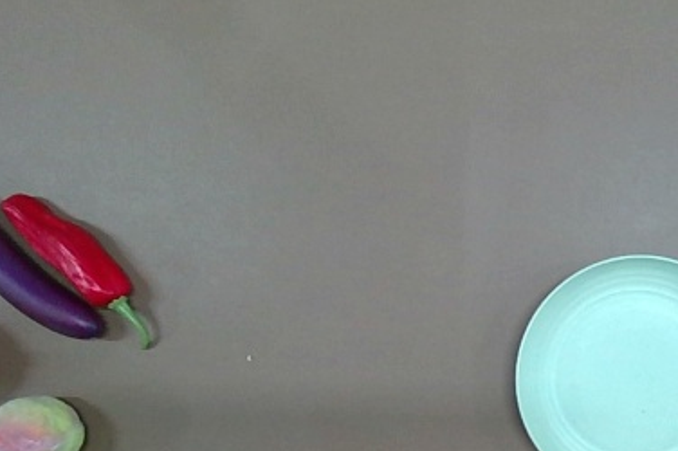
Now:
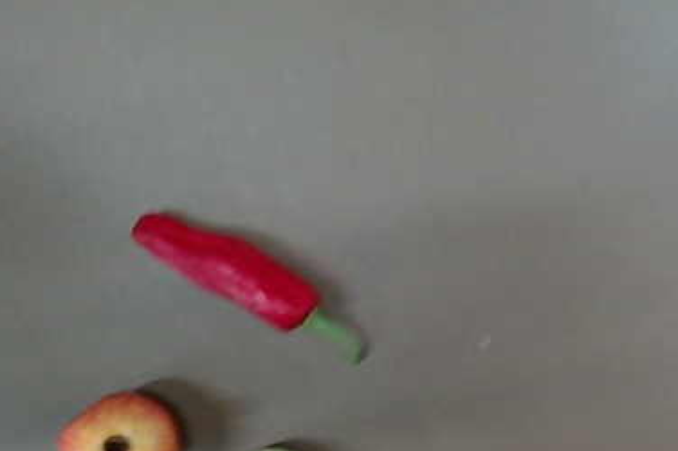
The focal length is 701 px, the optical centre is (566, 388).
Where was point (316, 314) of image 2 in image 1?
[122, 302]
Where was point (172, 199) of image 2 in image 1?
[45, 189]
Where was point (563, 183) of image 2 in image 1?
[333, 257]
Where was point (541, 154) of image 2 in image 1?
[322, 233]
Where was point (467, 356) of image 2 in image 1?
[232, 365]
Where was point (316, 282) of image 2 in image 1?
[134, 278]
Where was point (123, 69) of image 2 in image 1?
[42, 96]
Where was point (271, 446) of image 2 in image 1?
[55, 398]
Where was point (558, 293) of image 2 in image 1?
[311, 334]
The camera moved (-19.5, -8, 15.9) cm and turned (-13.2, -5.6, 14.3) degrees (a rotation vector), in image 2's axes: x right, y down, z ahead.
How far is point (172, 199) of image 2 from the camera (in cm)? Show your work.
In image 1: (45, 189)
Lens distortion: too large to triangulate
Depth ≈ 48.6 cm
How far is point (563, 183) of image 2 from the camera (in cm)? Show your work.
In image 1: (333, 257)
Lens distortion: small
Without the rotation = (333, 257) rotated by (13.2, 5.6, -14.3) degrees = (349, 145)
Shift in x = 349 − 563 = -214 px
Pixels from centre = 349 − 566 = -217 px
Depth = (focal length × move right − pixels from centre × move ahead) ÷ shift = (701 × (-19.5) − (-217) × 15.9) ÷ (-214) = (-13669.5 − (-3450.3)) ÷ (-214) = -10219.2 ÷ (-214) = 47.8 cm
